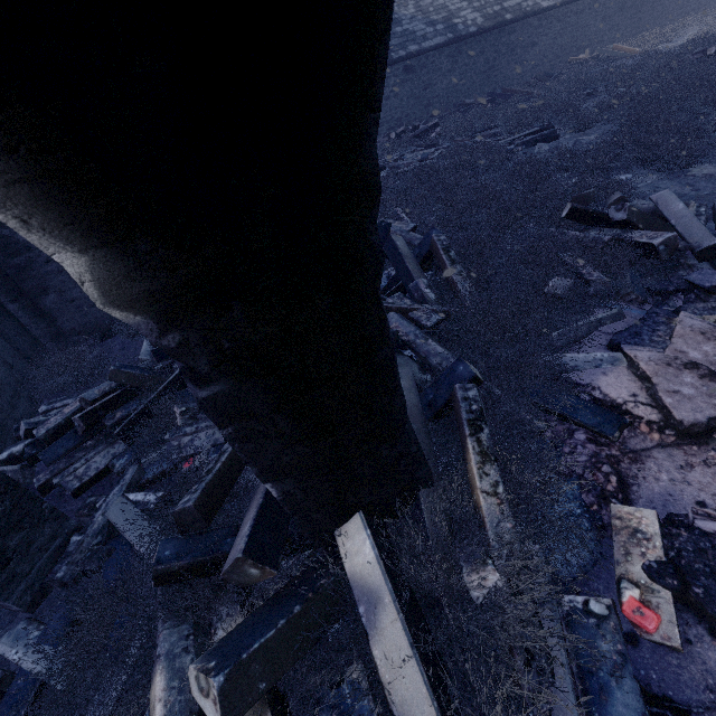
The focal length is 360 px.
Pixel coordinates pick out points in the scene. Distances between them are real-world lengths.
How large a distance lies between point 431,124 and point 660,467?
48.2ft

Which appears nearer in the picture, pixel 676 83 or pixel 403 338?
pixel 403 338

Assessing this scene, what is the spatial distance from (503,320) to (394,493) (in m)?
2.10

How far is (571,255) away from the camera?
397cm

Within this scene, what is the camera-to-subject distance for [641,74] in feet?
36.8

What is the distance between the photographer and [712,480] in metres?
2.17

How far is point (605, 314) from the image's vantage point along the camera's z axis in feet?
10.7

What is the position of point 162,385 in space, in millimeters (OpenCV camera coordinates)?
(-2213, 311, 4059)

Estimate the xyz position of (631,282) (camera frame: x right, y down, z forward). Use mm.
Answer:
(2591, -715, 3391)

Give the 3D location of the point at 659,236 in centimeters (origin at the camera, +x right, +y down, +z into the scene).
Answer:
(294, -118, 349)

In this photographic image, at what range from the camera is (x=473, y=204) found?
18.9 ft

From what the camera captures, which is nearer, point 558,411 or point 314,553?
point 314,553

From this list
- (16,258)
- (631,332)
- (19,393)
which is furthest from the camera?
(16,258)

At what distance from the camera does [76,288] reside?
20.7 feet

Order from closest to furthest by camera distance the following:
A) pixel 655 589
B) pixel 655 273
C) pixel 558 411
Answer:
pixel 655 589, pixel 558 411, pixel 655 273

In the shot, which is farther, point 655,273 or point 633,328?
point 655,273

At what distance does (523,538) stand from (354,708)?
1152mm

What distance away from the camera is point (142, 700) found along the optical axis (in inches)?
73.2

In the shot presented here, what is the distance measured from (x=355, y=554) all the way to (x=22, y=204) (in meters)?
1.97

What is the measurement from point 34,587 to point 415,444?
10.2 feet

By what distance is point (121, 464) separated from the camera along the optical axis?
3.68 m

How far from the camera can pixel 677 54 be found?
1160cm

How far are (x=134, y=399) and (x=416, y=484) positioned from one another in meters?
3.62
